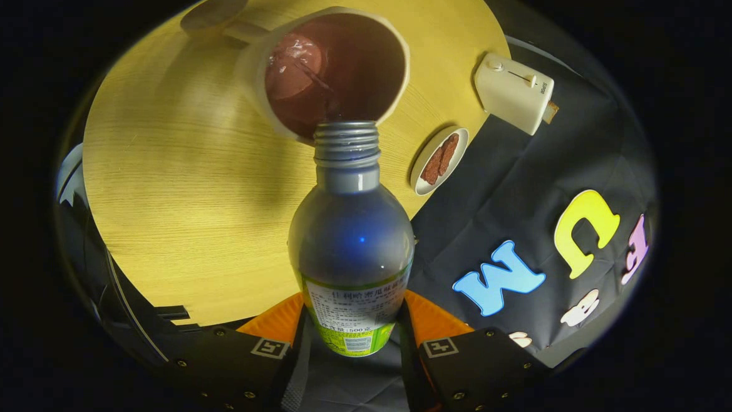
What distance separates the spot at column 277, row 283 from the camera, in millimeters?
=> 394 millimeters
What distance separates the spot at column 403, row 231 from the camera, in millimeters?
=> 85 millimeters
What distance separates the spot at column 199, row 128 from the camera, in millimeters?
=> 126 millimeters
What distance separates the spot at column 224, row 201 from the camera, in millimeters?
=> 195 millimeters
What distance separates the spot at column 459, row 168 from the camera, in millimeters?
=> 655 millimeters
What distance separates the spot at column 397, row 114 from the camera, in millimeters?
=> 269 millimeters
